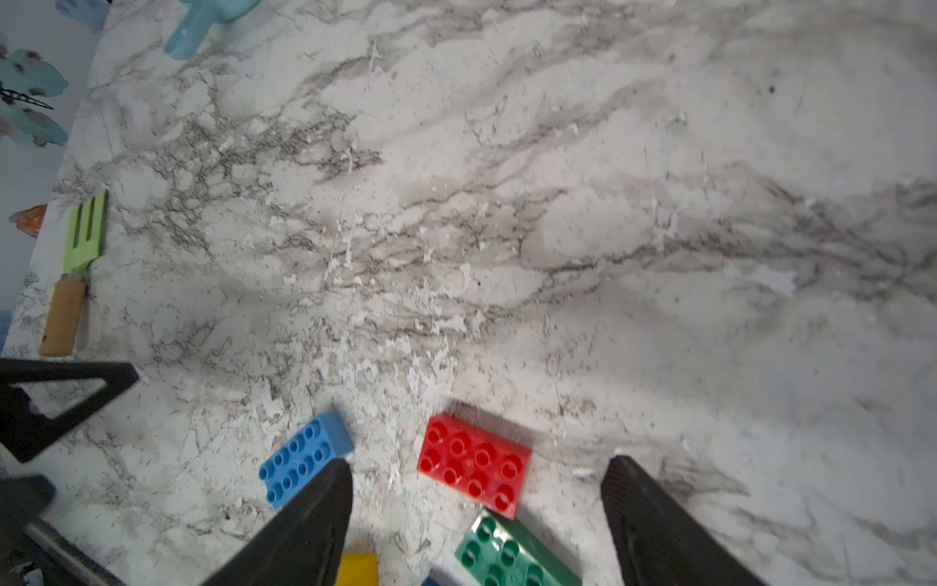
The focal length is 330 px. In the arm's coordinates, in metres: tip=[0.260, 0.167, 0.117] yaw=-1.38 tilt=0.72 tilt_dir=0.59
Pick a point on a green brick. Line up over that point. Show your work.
Green brick: pixel (502, 554)
Where the gripper would land: (531, 415)
Gap right in the picture: about -0.015 m
Gap up in the picture: about -0.065 m
Picture right, in the arm's axes = (cos(yaw), sin(yaw)) = (cos(-1.38), sin(-1.38)) = (0.190, -0.982)
Picture up, in the arm's axes = (-sin(yaw), cos(yaw)) = (0.982, 0.190)
Move = gap right * picture right + gap up * picture up = -0.015 * (0.190, -0.982) + (-0.065) * (0.982, 0.190) = (-0.067, 0.002) m
Goal = tip + move = (0.260, 0.167) + (-0.067, 0.002) = (0.193, 0.169) m
Distance to move = sqrt((-0.067)^2 + 0.002^2) = 0.067 m
Lined up already (within 0.02 m)? 0.067 >= 0.02, so no
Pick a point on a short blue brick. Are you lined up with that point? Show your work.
Short blue brick: pixel (320, 442)
Where the gripper would land: (531, 415)
Gap right in the picture: about -0.145 m
Gap up in the picture: about -0.023 m
Picture right, in the arm's axes = (cos(yaw), sin(yaw)) = (cos(-1.38), sin(-1.38)) = (0.190, -0.982)
Picture up, in the arm's axes = (-sin(yaw), cos(yaw)) = (0.982, 0.190)
Move = gap right * picture right + gap up * picture up = -0.145 * (0.190, -0.982) + (-0.023) * (0.982, 0.190) = (-0.050, 0.138) m
Goal = tip + move = (0.260, 0.167) + (-0.050, 0.138) = (0.210, 0.305) m
Distance to move = sqrt((-0.050)^2 + 0.138^2) = 0.147 m
Lined up (within 0.02 m)? 0.147 >= 0.02, so no
